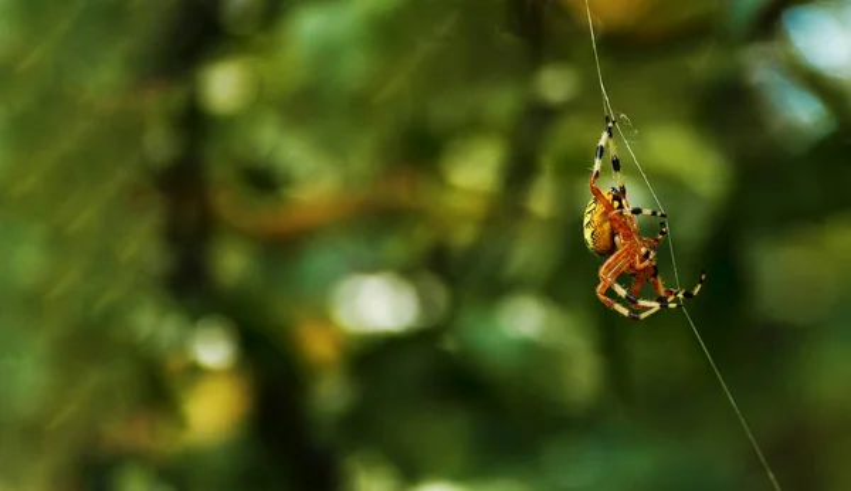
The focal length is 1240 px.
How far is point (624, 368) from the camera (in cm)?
21.5
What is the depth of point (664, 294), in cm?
19.8
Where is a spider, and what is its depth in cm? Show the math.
Position in the image: (626, 243)
Edge pixels: (606, 115), (648, 315)
Size in the image = √((648 − 606)² + (315 − 115)²) = 204 px
Real size ≈ 3.2 cm
Depth = focal length × real size ÷ size in the image = 1240 × 3.2 ÷ 204 = 19.5 cm
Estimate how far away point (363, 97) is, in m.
0.228
